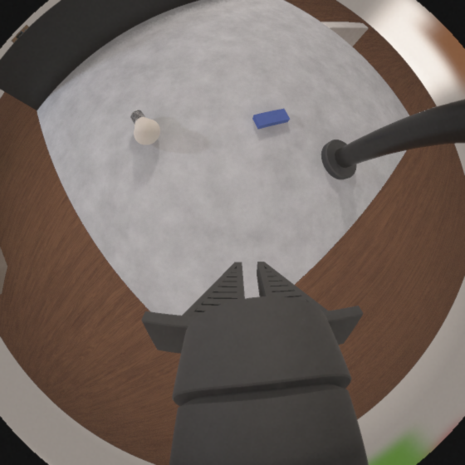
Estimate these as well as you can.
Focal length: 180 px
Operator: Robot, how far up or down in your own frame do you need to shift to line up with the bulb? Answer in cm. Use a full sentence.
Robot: In the eye-in-hand camera, the up/down gap between the gripper's aim and the bulb is 12.5 centimeters up.
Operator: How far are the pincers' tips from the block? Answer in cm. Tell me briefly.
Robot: Distance from the fingertips to the block: 32.3 centimeters.
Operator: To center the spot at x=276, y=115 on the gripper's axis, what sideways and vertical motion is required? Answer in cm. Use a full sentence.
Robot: Getting the TCP in line with the spot at x=276, y=115 takes 7.4 centimeters right and 15.3 centimeters up.
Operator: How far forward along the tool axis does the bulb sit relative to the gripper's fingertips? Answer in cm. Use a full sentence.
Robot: Along where the gripper points, the separation between its tips and the bulb is 21.5 centimeters.
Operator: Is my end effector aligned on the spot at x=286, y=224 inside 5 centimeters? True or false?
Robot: False.
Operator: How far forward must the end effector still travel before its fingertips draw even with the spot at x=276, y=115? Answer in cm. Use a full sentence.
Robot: Measured along the approach axis, the fingertips are short of the spot at x=276, y=115 by 28.5 centimeters.
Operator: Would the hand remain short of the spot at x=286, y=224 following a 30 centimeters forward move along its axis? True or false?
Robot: False.
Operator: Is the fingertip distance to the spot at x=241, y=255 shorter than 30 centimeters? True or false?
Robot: True.
